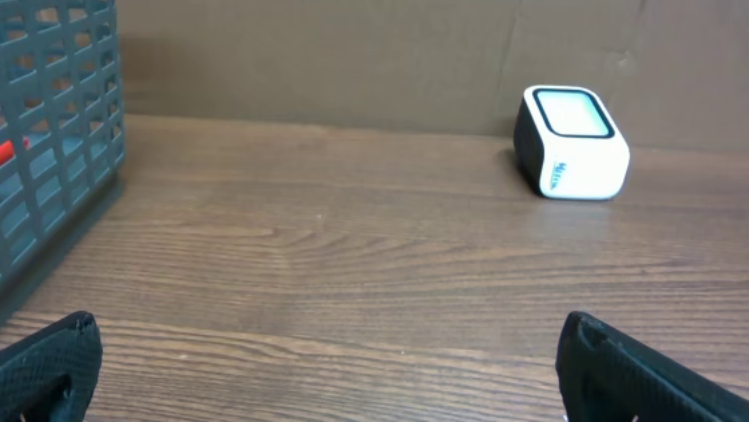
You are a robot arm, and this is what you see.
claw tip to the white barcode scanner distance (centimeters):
43.2
